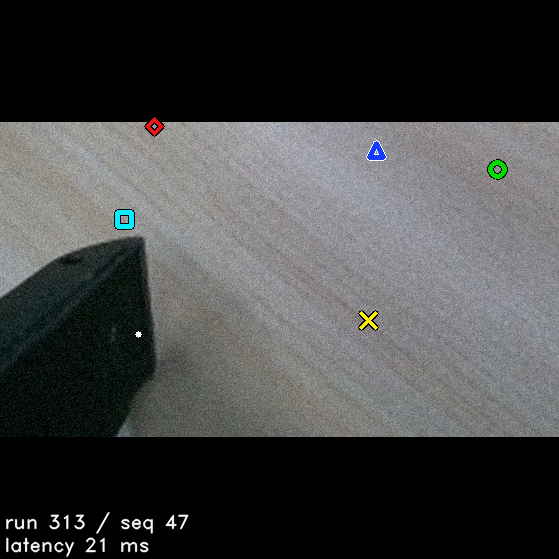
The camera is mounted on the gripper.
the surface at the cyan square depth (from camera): 0.114 meters
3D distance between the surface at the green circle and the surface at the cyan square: 0.070 meters
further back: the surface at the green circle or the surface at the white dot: the surface at the green circle
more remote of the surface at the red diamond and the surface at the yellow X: the surface at the red diamond
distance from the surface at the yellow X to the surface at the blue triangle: 0.034 meters
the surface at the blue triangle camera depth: 0.112 meters
